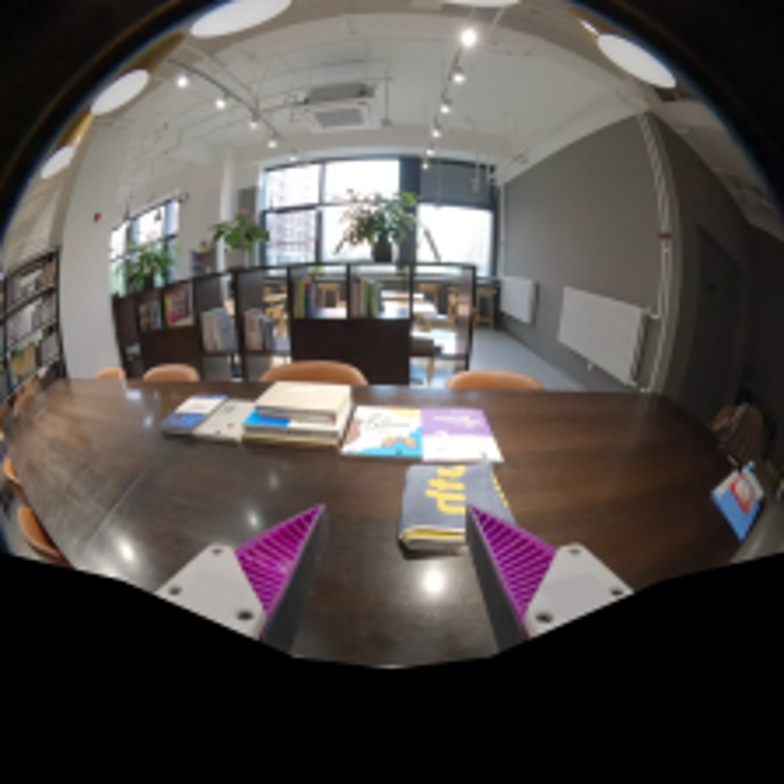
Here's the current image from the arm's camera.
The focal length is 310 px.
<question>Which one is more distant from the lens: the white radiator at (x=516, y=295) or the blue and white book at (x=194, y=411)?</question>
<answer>It's the white radiator.</answer>
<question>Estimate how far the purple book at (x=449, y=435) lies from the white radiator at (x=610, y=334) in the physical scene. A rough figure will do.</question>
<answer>My estimate is 100 inches.</answer>
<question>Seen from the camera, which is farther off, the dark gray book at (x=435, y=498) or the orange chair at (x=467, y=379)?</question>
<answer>The orange chair, by depth.</answer>
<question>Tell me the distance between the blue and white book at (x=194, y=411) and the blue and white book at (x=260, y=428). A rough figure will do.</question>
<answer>~12 inches</answer>
